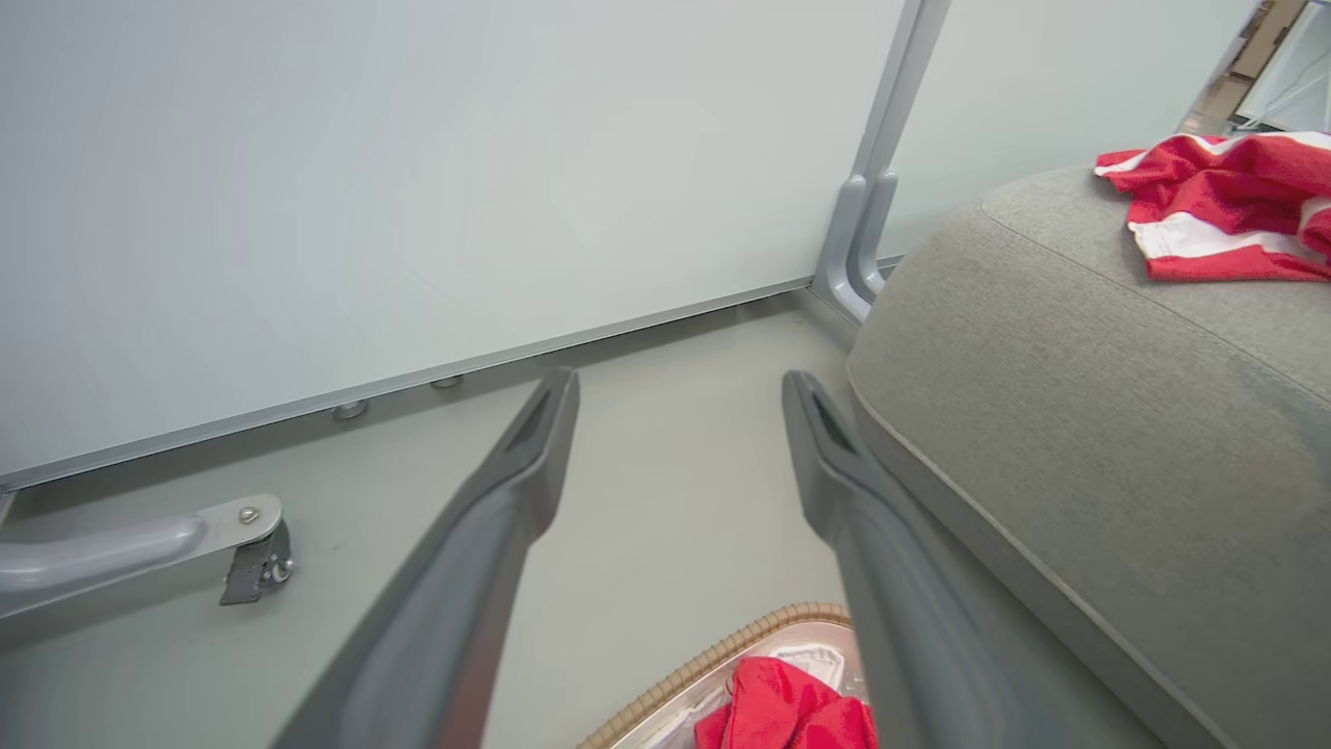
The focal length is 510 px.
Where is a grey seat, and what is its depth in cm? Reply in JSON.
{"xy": [1093, 407], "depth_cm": 34.4}
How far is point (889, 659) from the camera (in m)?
0.061
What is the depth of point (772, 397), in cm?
68.2
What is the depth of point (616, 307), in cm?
62.2
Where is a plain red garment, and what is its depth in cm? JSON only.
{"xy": [1231, 196], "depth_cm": 34.3}
